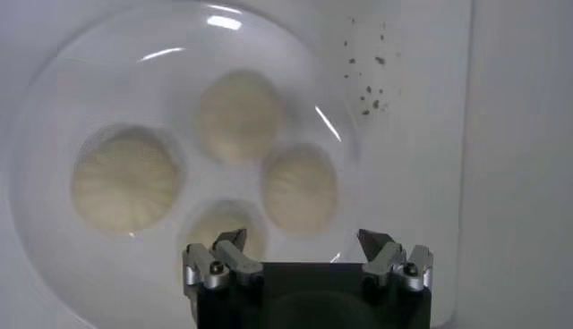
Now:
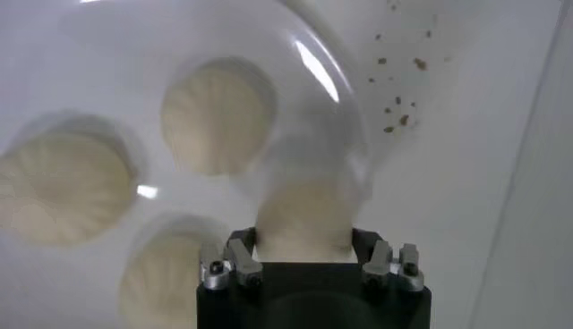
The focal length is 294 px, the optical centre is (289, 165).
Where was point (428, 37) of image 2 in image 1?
[382, 40]
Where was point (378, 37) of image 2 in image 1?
[345, 44]
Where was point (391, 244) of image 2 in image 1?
[384, 204]
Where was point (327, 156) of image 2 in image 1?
[323, 137]
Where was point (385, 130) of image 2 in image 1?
[363, 113]
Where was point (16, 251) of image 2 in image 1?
[90, 244]
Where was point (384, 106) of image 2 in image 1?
[359, 95]
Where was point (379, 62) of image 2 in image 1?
[350, 61]
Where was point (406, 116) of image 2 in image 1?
[377, 101]
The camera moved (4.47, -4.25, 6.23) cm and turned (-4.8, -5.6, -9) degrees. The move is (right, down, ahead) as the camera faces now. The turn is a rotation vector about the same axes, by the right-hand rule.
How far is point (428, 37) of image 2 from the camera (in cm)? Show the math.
Same point in image 1: (382, 40)
Lens distortion: small
Corrected for the turn = (382, 40) rotated by (4.8, 5.6, 9) degrees = (441, 24)
Shift in x = 441 - 428 = 13 px
Pixels from centre = 441 - 289 = 152 px
Depth = (focal length * move right - pixels from centre * move ahead) / shift = (294 * 4.47 - 152 * 6.23) / 13 = (1314.18 - 946.96) / 13 = 367.22 / 13 = 28.2 cm
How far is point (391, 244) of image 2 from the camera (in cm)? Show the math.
Same point in image 1: (384, 204)
Lens distortion: small
Corrected for the turn = (384, 204) rotated by (4.8, 5.6, 9) degrees = (410, 197)
Shift in y = 197 - 244 = -47 px
Pixels from centre = 197 - 165 = 32 px
Depth = (focal length * move down - pixels from centre * move ahead) / shift = (294 * (-4.25) - 32 * 6.23) / (-47) = (-1249.5 - 199.36) / (-47) = -1448.86 / (-47) = 30.8 cm
